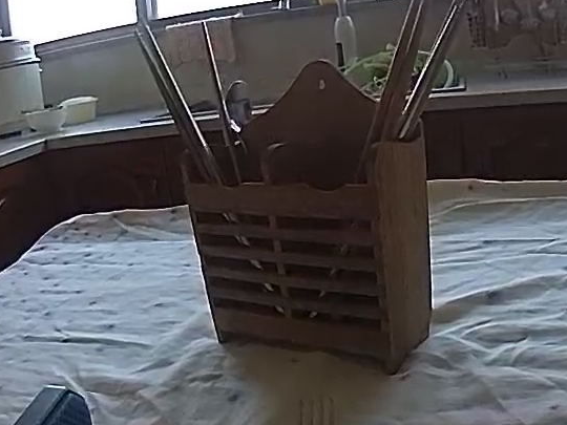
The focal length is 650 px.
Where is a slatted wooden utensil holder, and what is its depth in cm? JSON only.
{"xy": [310, 269], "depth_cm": 39.6}
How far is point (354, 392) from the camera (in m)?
0.36
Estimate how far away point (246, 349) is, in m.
0.43
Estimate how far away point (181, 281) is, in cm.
57.0
